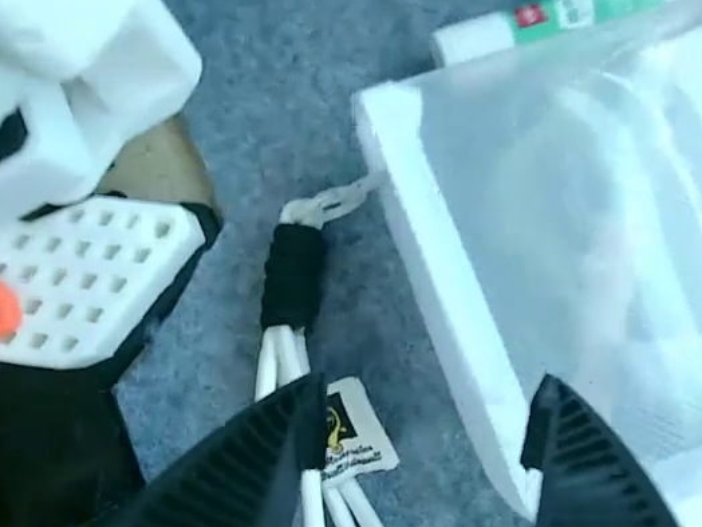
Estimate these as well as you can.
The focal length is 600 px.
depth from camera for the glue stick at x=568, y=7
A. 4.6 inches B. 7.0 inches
B.

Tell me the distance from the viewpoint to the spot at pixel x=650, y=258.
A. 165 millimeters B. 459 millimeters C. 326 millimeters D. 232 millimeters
A.

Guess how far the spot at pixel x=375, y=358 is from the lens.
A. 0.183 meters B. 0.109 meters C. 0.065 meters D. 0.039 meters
A.

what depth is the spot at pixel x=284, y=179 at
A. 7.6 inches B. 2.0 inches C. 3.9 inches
A.

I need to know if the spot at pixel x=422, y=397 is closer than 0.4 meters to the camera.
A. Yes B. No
A.

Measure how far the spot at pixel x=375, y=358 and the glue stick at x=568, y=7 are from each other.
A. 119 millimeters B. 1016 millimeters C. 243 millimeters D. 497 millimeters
A.

